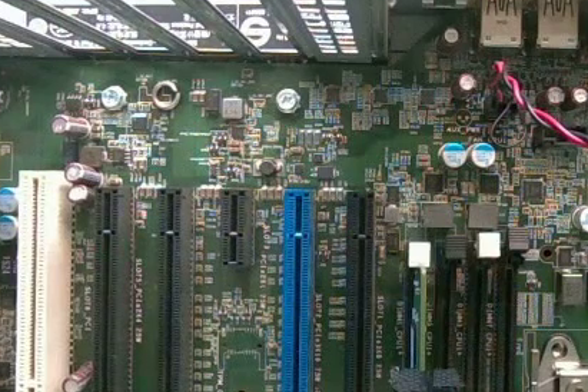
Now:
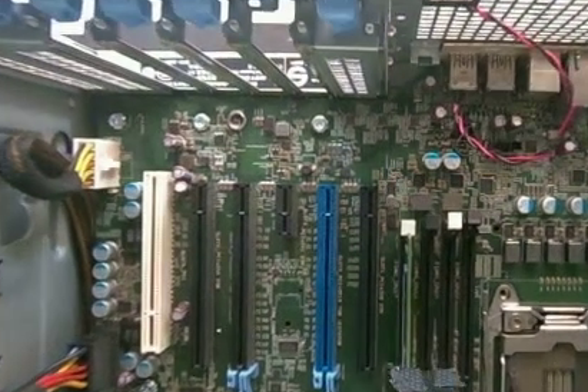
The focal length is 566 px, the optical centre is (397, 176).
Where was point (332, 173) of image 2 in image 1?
[306, 174]
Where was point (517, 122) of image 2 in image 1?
[580, 97]
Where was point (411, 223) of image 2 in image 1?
[423, 247]
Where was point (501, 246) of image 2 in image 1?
[554, 280]
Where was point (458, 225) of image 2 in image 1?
[493, 251]
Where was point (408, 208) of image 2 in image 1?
[418, 224]
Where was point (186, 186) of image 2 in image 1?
[87, 193]
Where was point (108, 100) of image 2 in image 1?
out of view
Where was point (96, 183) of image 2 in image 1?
out of view
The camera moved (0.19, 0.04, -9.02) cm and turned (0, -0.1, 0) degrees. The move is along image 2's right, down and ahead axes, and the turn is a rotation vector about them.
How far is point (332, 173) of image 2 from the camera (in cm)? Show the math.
Match in image 1: (306, 174)
Lens distortion: small
Without the rotation = (306, 174) rotated by (0, 0.1, 0) degrees = (307, 174)
Disparity in x = 307 - 332 = -25 px
Pixels from centre = 307 - 397 = -90 px
Depth = (focal length · move right - pixels from centre · move ahead) / disparity = (566 · 0.19 - (-90) · (-9.02)) / (-25) = (107.54 - 811.8) / (-25) = -704.26 / (-25) = 28.2 cm
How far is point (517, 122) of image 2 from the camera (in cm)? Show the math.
Match in image 1: (580, 97)
Lens distortion: small
Without the rotation = (580, 97) rotated by (0, 0.1, 0) degrees = (581, 97)
Disparity in x = 581 - 517 = 64 px
Pixels from centre = 581 - 397 = 184 px
Depth = (focal length · move right - pixels from centre · move ahead) / disparity = (566 · 0.19 - 184 · (-9.02)) / 64 = (107.54 - (-1659.68)) / 64 = 1767.22 / 64 = 27.6 cm
